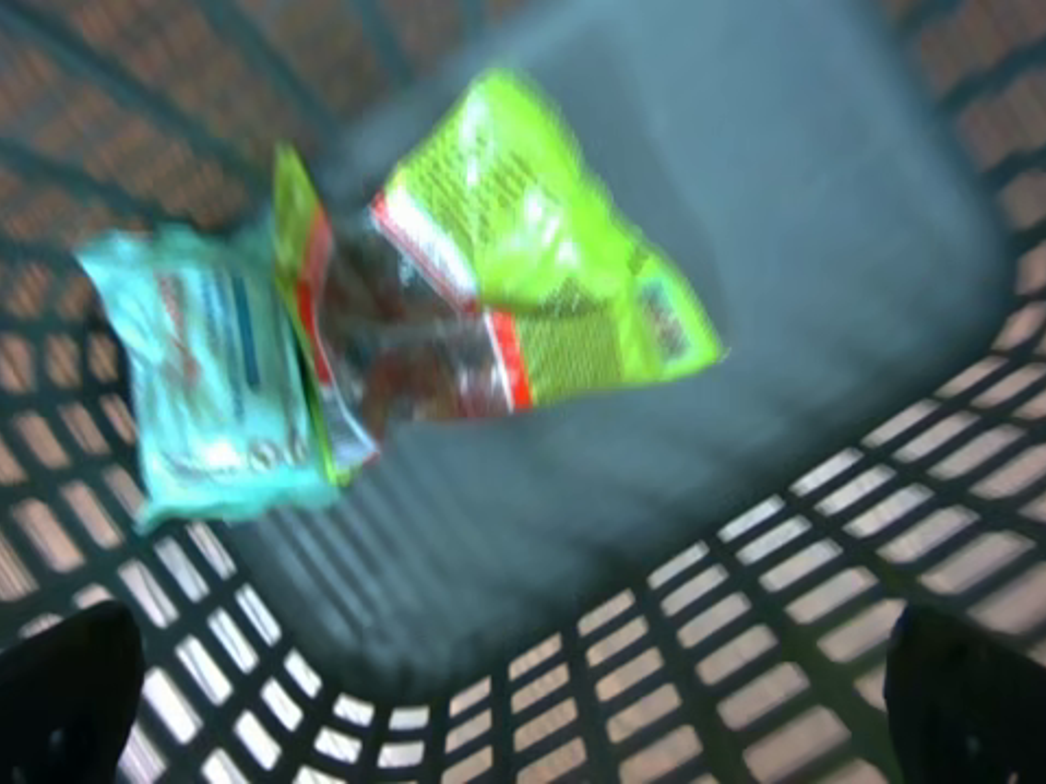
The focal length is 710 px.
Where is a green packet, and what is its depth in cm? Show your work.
Position in the image: (490, 302)
Endpoints: (441, 123), (527, 407)
Apparent size = √((527 − 441)² + (407 − 123)²) = 297 px
Real size ≈ 11.6 cm
Depth = focal length × real size ÷ apparent size = 710 × 11.6 ÷ 297 = 27.7 cm
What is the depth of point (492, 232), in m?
0.280
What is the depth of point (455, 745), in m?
0.283
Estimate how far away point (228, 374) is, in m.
0.284
